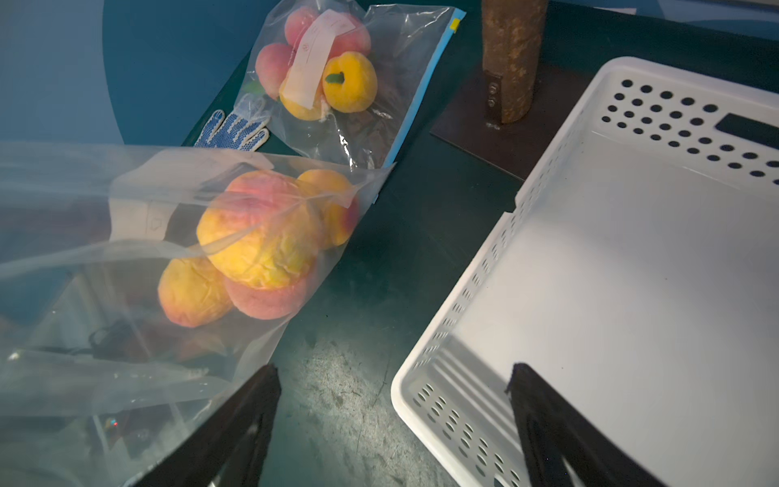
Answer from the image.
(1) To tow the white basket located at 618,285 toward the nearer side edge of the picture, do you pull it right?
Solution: yes
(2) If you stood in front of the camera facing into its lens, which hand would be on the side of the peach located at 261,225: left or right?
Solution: right
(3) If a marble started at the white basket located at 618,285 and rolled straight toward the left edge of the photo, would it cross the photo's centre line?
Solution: yes
